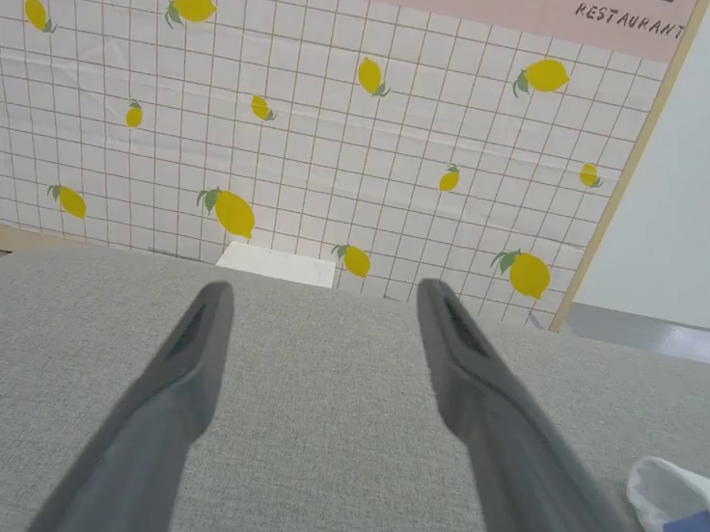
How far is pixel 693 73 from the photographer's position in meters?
0.971

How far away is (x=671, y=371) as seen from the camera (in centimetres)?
44.0

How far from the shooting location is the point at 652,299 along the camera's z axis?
1.195 metres

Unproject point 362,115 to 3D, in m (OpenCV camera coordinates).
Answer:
(0.010, -0.267, 0.842)

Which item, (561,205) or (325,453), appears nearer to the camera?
(325,453)

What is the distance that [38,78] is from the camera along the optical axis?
0.815 meters

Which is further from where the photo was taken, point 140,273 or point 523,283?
point 523,283

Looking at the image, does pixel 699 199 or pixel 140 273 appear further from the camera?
pixel 699 199

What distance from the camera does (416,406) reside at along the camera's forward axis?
1.053ft

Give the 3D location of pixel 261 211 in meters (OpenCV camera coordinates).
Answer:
(-0.186, -0.109, 0.927)

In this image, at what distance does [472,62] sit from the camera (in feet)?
2.630

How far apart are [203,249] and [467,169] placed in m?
0.544

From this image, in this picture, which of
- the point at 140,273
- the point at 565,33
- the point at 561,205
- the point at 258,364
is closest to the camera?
the point at 258,364

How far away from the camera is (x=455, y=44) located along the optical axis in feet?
2.591

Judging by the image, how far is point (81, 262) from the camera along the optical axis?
41.0cm

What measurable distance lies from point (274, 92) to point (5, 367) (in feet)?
2.191

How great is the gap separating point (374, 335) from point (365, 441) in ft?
0.381

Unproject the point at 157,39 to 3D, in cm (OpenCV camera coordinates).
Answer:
(-34.3, -39.5, 78.7)

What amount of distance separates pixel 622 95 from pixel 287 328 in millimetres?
741

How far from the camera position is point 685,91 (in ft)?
3.236

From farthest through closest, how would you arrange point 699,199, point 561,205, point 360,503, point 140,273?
point 699,199 → point 561,205 → point 140,273 → point 360,503

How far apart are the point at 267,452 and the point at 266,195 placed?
2.313 feet

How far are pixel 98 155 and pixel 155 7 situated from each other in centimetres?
30.2
